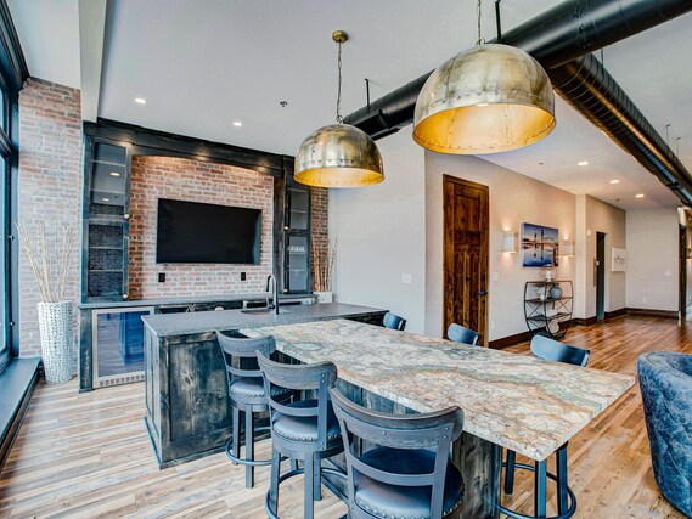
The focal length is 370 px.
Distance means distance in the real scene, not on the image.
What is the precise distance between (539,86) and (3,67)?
4.93 metres

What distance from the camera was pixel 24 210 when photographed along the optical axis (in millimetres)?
4273

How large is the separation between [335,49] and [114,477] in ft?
11.0

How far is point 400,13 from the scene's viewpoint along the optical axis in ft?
7.90

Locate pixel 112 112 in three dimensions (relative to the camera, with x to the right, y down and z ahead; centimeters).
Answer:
(-257, -162, 421)

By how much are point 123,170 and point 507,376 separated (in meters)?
4.79

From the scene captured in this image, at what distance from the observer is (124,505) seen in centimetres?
221

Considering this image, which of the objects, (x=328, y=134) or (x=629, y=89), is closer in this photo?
(x=328, y=134)

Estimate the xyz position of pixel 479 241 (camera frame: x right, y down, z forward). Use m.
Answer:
(2.08, -0.28, 5.65)

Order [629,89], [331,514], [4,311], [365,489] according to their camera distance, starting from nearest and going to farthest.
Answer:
1. [365,489]
2. [331,514]
3. [629,89]
4. [4,311]

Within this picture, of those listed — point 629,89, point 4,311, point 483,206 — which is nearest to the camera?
point 629,89

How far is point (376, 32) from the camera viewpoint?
2605 mm

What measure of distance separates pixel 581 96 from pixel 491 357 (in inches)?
80.0

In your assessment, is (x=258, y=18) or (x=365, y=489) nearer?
(x=365, y=489)

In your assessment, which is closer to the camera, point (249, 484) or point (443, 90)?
point (443, 90)

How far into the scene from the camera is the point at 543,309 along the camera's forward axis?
673 cm

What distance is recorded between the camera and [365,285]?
5.66m

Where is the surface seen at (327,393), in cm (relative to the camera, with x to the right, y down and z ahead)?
(-8, 60, 167)

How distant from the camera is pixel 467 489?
5.39 feet

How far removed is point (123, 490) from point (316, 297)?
3756 millimetres

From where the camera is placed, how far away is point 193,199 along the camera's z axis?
17.2 feet

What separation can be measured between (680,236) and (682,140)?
640 centimetres

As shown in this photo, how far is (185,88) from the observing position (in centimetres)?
356
